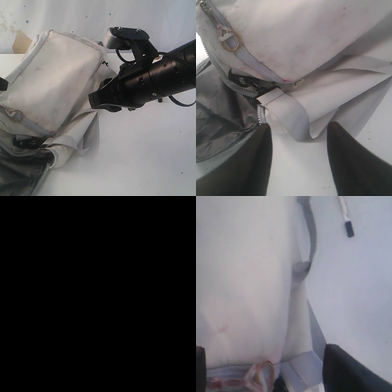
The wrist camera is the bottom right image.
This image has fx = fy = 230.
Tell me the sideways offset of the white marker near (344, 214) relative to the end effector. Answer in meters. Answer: Right by 0.170 m.
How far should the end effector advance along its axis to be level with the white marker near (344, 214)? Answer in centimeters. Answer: Approx. 40.5 cm.
